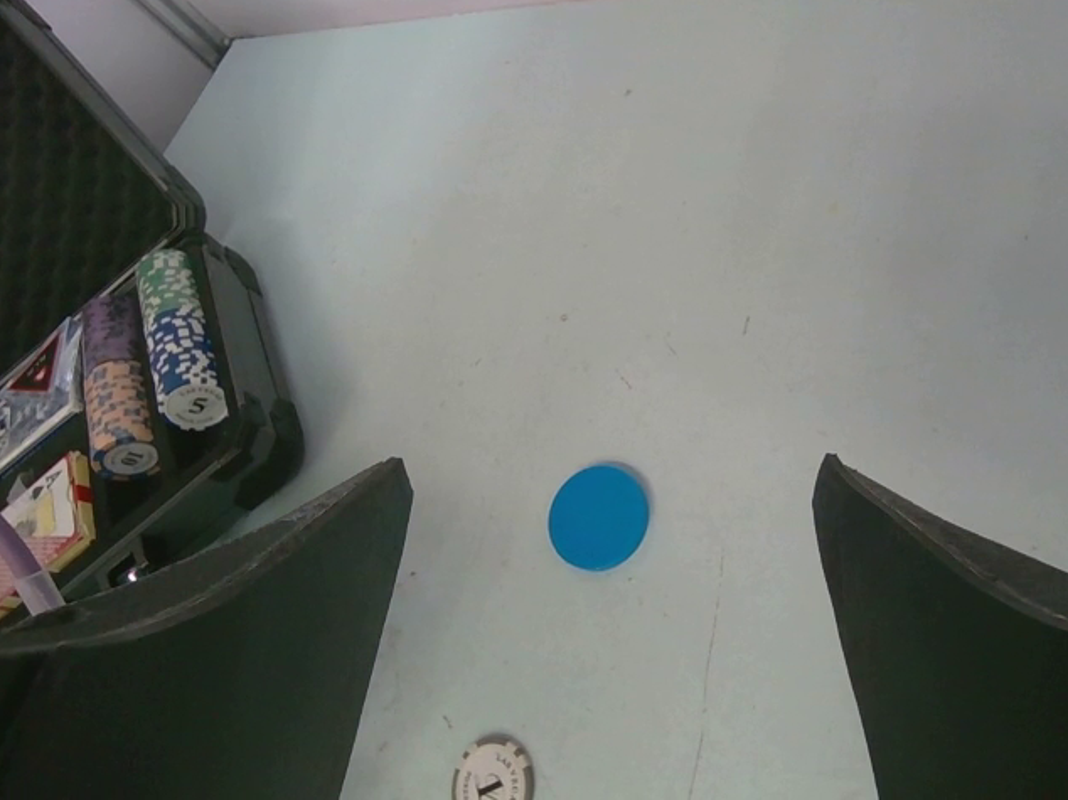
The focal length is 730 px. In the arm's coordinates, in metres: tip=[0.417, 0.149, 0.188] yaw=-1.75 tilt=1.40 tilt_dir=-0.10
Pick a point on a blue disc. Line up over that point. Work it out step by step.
Blue disc: at (602, 504)
Spot straight below the gripper: (793, 624)
Gap right in the picture ≈ -0.083 m
Gap up in the picture ≈ 0.061 m
Picture right, in the arm's axes = (cos(yaw), sin(yaw)) = (cos(-1.75), sin(-1.75)) = (-0.178, -0.984)
Picture up, in the arm's axes = (-sin(yaw), cos(yaw)) = (0.984, -0.178)
Move = gap right * picture right + gap up * picture up = -0.083 * (-0.178, -0.984) + 0.061 * (0.984, -0.178) = (0.075, 0.071) m
Goal = tip + move = (0.417, 0.149) + (0.075, 0.071) = (0.492, 0.220) m
Distance to move = sqrt(0.075^2 + 0.071^2) = 0.103 m
Already lined up (within 0.02 m)? 0.103 >= 0.02, so no
